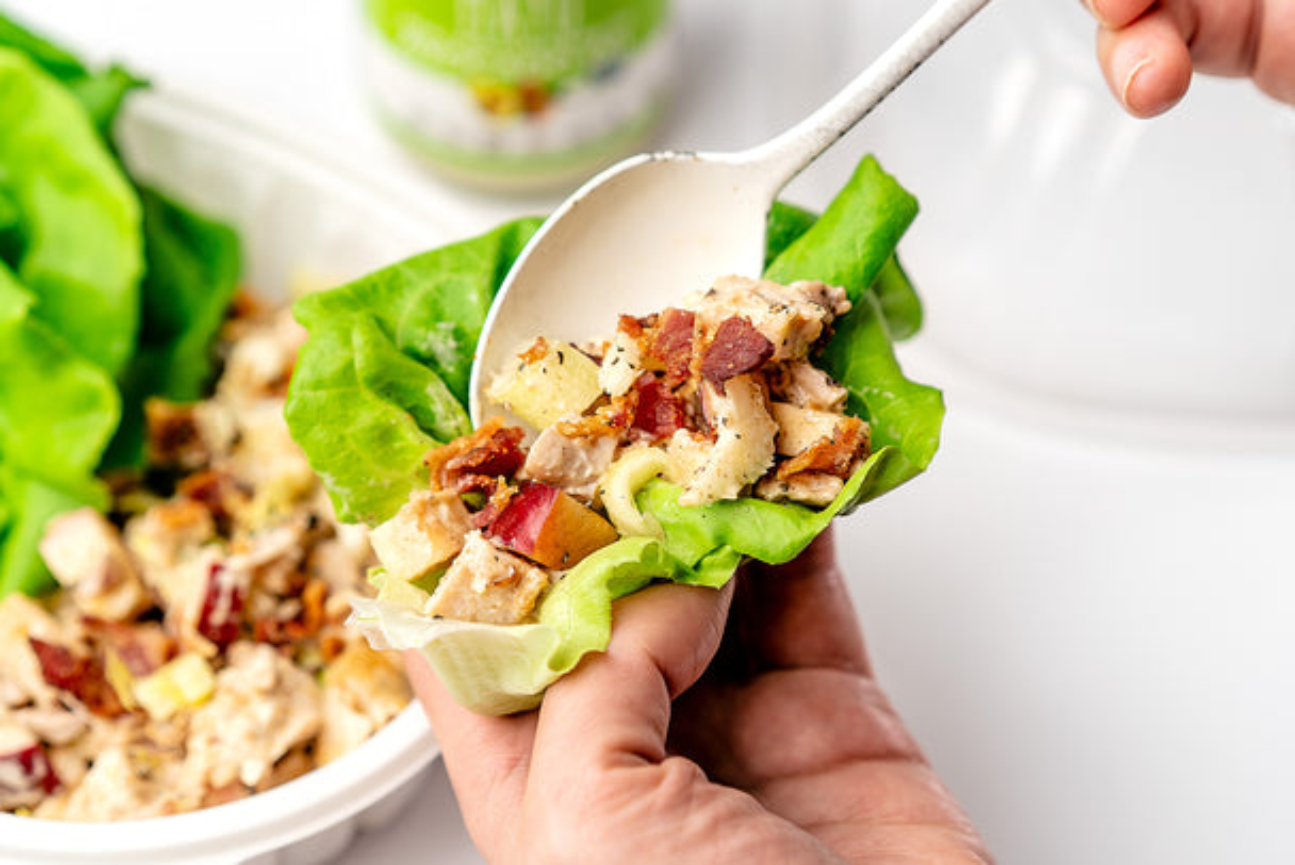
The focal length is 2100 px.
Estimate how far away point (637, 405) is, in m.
0.34
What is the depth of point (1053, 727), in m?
0.45
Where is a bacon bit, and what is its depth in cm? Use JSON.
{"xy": [478, 457], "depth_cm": 34.6}
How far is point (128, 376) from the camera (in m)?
0.46
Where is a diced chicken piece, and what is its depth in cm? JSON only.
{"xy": [774, 309], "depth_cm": 33.4}
